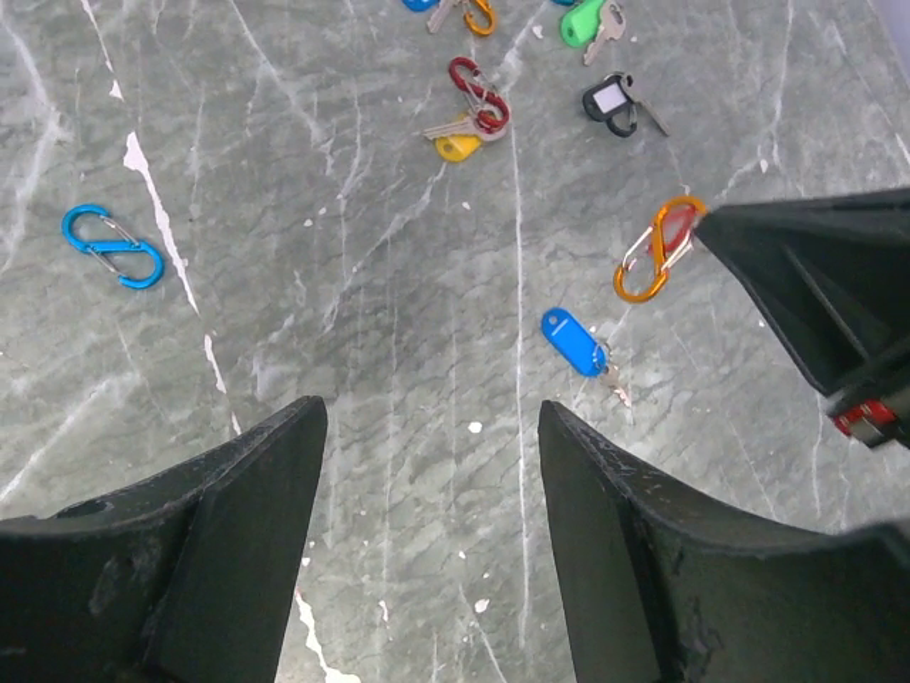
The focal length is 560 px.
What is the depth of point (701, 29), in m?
0.417
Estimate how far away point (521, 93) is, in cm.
35.9
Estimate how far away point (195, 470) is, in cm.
9.4
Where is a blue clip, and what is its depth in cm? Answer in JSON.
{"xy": [131, 245], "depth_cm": 27.2}
